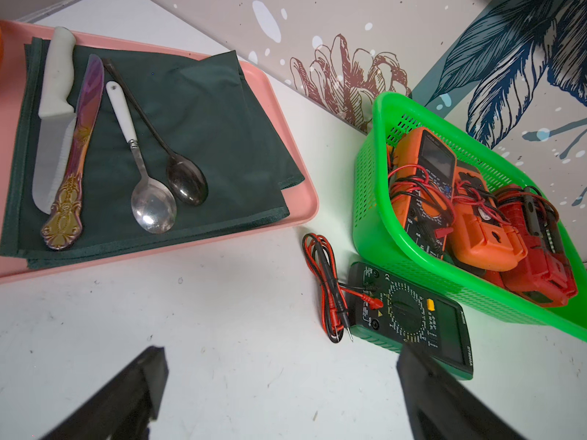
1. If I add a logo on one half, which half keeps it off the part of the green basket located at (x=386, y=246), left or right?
left
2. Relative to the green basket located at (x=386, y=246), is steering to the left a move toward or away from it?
away from
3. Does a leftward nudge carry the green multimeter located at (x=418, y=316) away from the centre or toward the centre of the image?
toward the centre
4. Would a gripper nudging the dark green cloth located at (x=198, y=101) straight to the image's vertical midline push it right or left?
right
